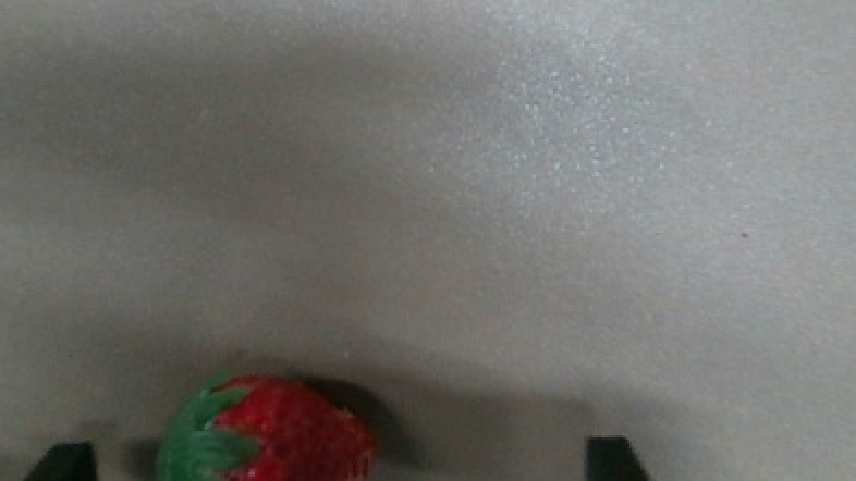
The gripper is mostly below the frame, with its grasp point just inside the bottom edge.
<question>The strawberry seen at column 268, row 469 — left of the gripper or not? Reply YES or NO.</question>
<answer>YES</answer>
